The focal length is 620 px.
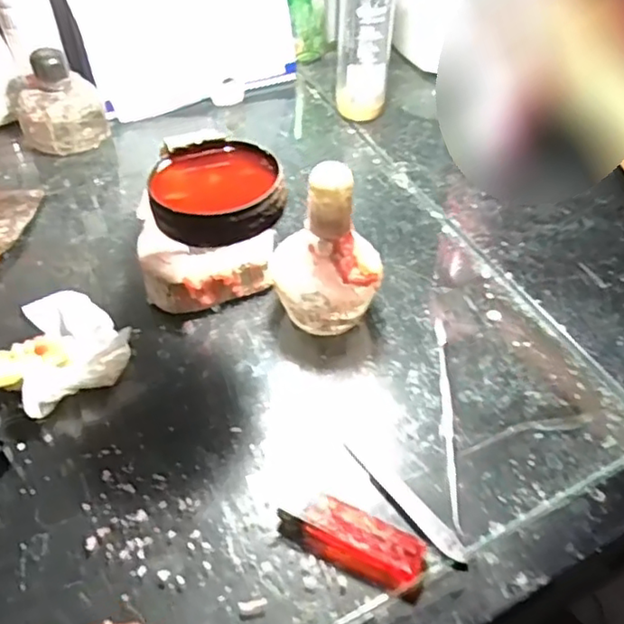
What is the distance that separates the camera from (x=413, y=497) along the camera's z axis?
0.361 m

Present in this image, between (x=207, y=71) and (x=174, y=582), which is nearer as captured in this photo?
(x=174, y=582)

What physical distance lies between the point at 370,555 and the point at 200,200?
0.209 meters

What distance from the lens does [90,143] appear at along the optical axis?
594 mm

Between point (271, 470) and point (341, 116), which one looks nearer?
point (271, 470)

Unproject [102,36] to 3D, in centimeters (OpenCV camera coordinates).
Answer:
(-19.8, -26.1, 59.0)

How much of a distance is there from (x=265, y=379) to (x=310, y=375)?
30 millimetres

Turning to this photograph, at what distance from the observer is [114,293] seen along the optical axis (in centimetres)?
47.0

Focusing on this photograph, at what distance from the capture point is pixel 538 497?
1.200 feet

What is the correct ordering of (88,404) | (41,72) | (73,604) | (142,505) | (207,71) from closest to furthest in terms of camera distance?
(73,604), (142,505), (88,404), (41,72), (207,71)

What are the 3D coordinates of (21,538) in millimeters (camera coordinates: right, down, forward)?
(-157, 123, 346)

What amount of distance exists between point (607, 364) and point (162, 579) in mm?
320

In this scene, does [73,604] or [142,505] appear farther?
[142,505]

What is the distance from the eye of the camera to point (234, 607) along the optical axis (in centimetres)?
32.3

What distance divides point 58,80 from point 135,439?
351 mm

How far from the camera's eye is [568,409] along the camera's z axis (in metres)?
0.405

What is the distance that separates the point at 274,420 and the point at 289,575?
0.317 feet

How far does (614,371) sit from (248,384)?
254 mm

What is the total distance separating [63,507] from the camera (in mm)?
358

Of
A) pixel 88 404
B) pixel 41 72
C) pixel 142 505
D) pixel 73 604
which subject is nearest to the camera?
pixel 73 604

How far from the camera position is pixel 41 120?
554 mm

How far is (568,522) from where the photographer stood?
35.4 centimetres

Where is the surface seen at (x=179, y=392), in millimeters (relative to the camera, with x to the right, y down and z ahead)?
(-87, 53, 411)
